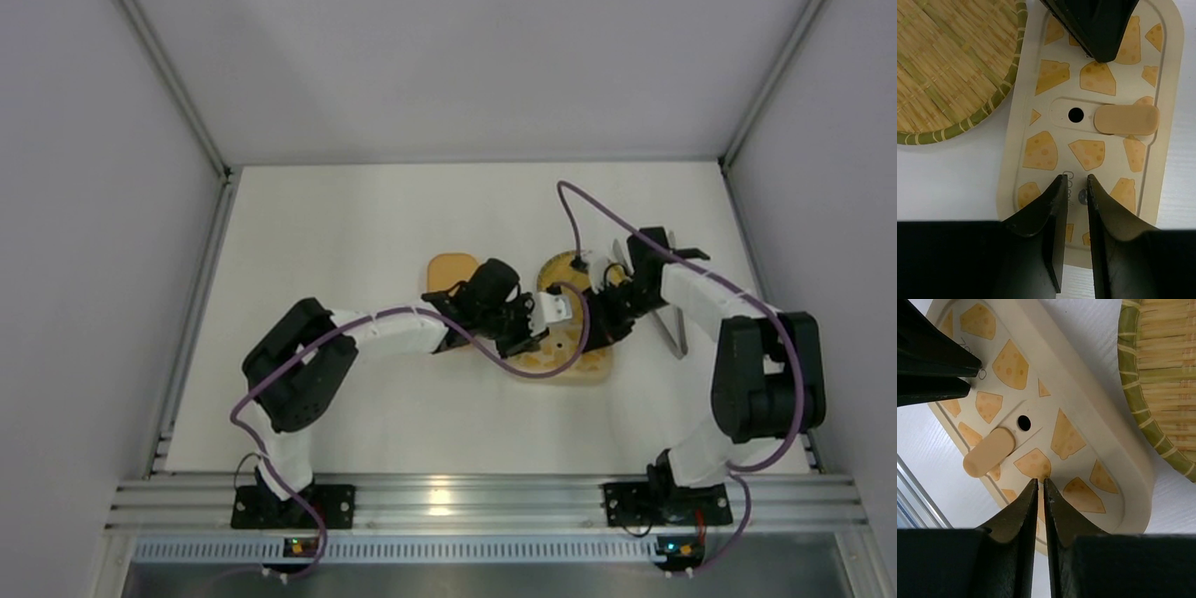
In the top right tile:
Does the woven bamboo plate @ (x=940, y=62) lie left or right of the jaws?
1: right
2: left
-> 2
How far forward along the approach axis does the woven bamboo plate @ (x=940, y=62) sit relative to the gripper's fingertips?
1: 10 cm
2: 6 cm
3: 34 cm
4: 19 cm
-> 1
